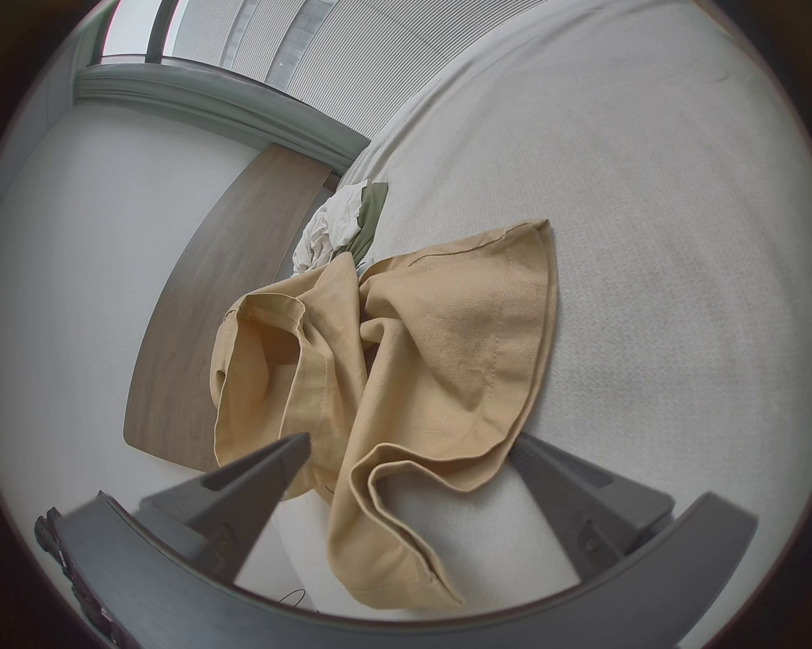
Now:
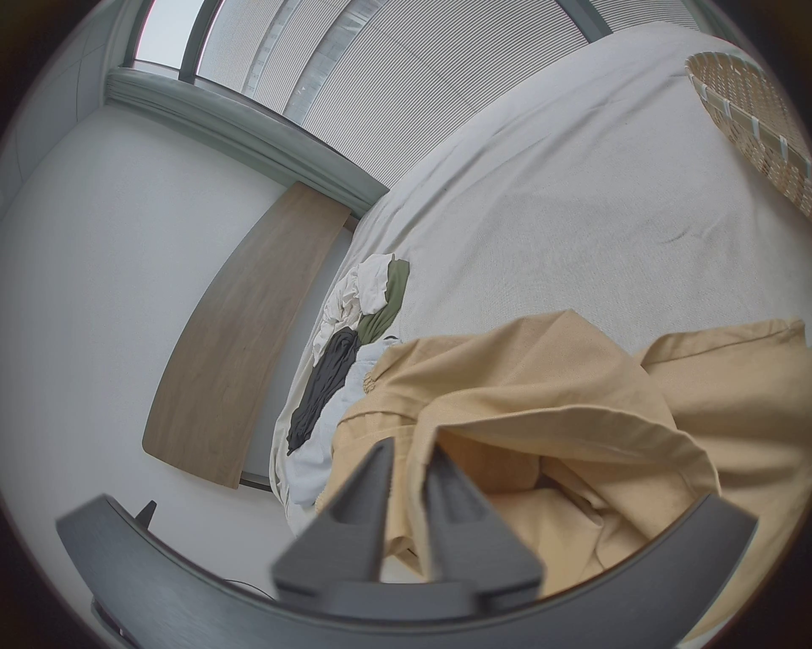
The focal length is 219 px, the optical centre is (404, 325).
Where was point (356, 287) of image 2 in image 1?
[326, 221]
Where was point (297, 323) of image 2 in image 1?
hidden
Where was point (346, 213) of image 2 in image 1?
[326, 171]
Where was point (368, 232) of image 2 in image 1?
[349, 182]
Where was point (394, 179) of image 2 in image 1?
[377, 129]
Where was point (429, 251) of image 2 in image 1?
[410, 161]
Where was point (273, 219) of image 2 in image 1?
[246, 182]
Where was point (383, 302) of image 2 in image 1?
[356, 228]
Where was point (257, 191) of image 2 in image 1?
[229, 157]
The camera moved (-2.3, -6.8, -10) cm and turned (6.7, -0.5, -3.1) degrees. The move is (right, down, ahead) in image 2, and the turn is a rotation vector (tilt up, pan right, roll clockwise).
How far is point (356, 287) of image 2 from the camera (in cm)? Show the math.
Same point in image 1: (326, 221)
Lens distortion: too large to triangulate
Depth ≈ 49.3 cm
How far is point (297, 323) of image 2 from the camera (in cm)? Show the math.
Same point in image 1: hidden, so can't triangulate
Depth ≈ 90.8 cm
